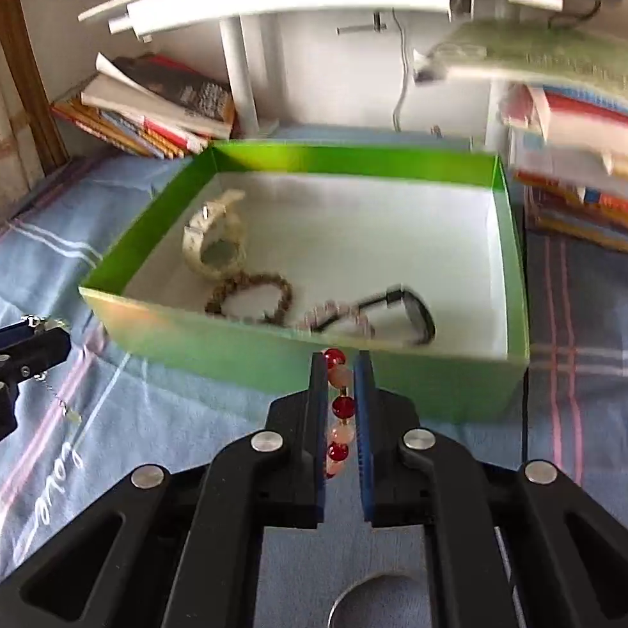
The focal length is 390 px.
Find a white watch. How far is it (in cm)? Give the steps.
Position in the image: (215, 222)
Opposite edges: (214, 199), (214, 279)
Size in the image = 279 - 199 = 80 px
Actual size: about 6.6 cm
Distance = focal length * actual size / size in the image = 390 * 6.6 / 80 = 32.2 cm
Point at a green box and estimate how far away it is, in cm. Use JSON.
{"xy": [460, 384], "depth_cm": 18.8}
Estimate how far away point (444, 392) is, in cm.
19.7
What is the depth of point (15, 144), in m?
0.406
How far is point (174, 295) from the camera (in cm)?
31.1
